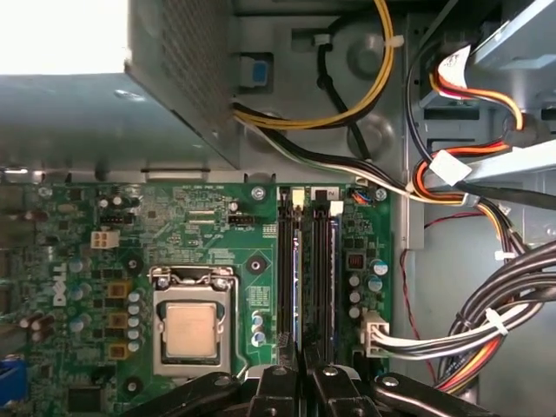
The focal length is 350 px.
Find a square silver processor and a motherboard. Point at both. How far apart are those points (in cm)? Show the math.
Square silver processor: pixel (189, 336), depth: about 20.2 cm
Motherboard: pixel (142, 288), depth: about 20.7 cm
Gap in the image plane: about 4.0 cm
Depth gap = 20.7 - 20.2 = 0.5 cm
Distance = sqrt(gap in the image plane^2 + depth gap^2) = sqrt(4.0^2 + 0.5^2) = 4.0 cm
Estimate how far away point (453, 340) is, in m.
0.153
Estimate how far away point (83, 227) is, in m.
0.210
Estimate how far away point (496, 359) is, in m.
0.222
